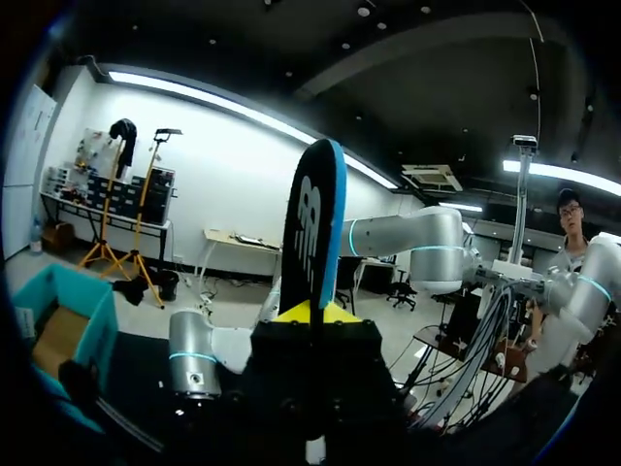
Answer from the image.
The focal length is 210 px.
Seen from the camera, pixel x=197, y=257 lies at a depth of 2.6 m.
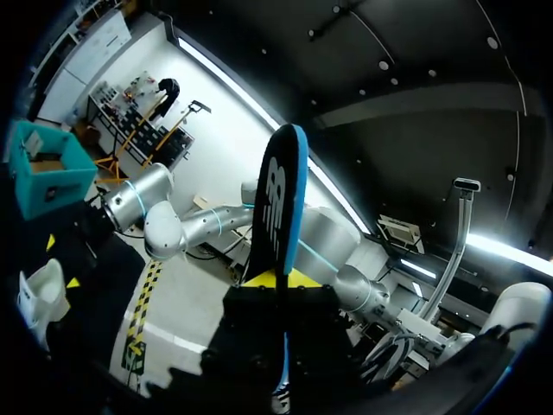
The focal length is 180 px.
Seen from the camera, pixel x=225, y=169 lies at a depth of 2.9 m.
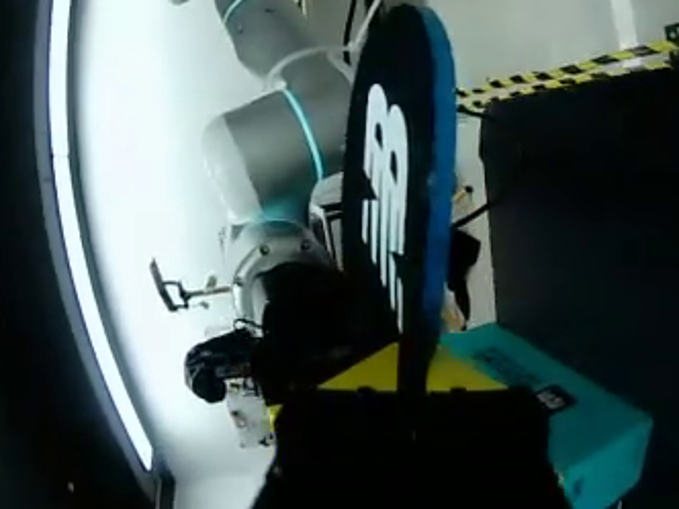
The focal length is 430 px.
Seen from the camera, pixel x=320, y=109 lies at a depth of 0.4 m.
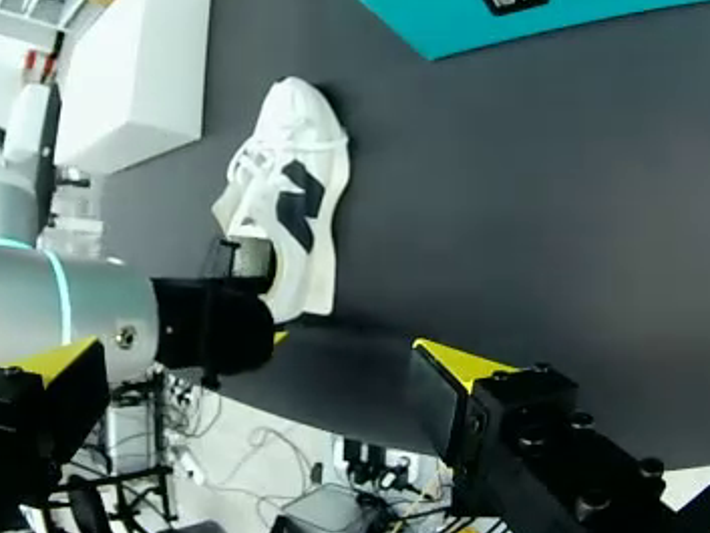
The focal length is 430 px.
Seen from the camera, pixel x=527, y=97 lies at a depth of 0.4 m.
